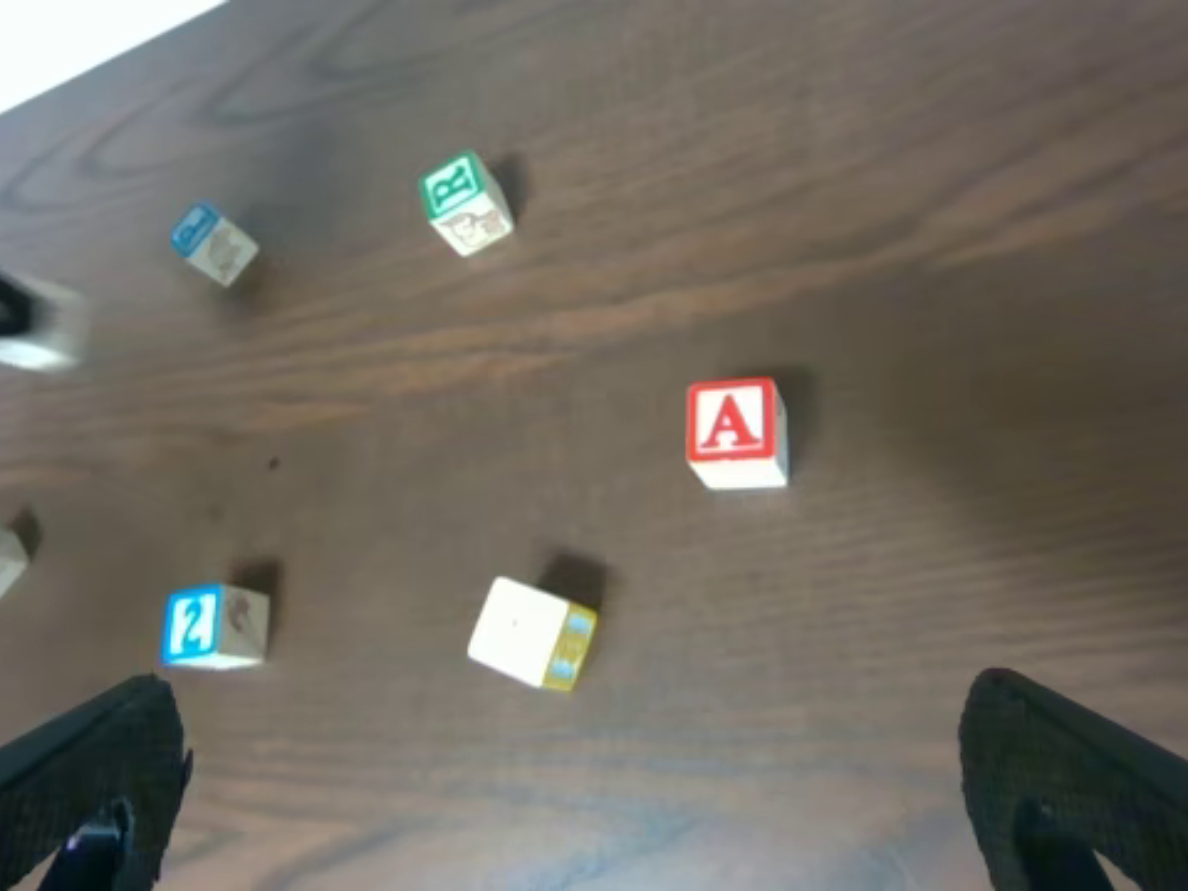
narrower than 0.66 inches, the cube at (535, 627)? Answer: no
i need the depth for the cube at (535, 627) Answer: 0.277 metres
